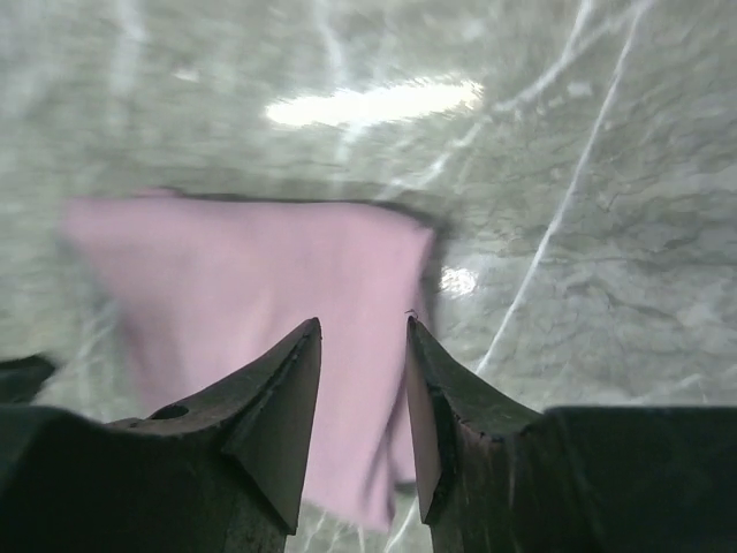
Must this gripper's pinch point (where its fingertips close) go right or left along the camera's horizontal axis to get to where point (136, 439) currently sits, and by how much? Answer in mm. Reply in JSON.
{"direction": "left", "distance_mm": 18}

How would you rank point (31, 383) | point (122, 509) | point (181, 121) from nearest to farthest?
point (122, 509), point (31, 383), point (181, 121)

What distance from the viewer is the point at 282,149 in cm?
23.9

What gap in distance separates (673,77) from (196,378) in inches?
11.72

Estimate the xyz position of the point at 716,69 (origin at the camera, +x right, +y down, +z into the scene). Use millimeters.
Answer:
(123, -74, 162)

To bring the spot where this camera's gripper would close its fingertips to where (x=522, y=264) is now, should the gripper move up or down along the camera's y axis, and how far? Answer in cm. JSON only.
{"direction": "up", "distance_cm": 2.3}

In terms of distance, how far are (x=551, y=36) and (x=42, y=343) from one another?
44.1 cm

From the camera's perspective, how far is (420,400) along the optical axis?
0.329 feet

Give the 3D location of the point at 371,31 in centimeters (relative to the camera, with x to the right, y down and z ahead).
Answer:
(-0.3, -11.0, 20.4)

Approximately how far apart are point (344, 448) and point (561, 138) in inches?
7.45

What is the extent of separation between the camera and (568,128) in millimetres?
186

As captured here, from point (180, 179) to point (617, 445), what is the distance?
0.285 meters

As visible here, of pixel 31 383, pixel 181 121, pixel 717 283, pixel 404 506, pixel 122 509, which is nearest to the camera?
pixel 122 509

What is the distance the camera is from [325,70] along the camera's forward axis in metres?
0.217

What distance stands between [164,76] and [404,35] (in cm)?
14.4

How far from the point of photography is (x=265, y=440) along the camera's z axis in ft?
0.271

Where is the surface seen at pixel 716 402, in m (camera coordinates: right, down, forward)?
(0.149, 0.056, 0.197)

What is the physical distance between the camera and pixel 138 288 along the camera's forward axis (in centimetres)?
26.5

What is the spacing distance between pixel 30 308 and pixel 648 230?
0.449 meters

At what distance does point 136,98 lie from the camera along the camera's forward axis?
0.871ft

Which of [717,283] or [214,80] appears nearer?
[717,283]

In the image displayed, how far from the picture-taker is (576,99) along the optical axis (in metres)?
0.182

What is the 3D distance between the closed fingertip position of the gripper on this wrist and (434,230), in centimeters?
8.9

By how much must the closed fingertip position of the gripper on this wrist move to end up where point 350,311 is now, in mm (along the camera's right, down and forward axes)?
(-9, 1, 85)

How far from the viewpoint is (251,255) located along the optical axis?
0.236 metres

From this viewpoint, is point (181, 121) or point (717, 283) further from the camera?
point (181, 121)
